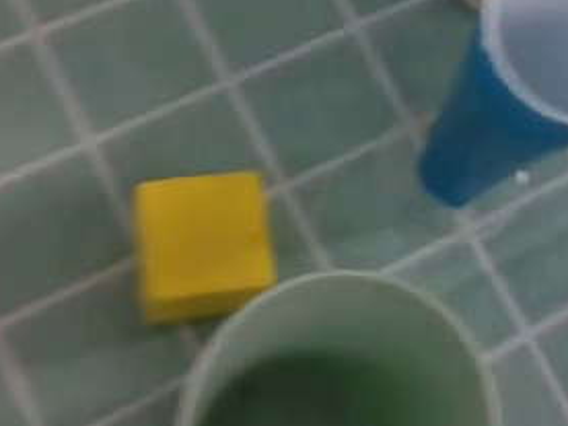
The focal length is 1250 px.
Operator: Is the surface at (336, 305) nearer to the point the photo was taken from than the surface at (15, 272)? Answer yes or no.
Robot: yes
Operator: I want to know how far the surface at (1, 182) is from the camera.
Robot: 0.406 m
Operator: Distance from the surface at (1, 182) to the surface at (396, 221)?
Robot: 0.127 m
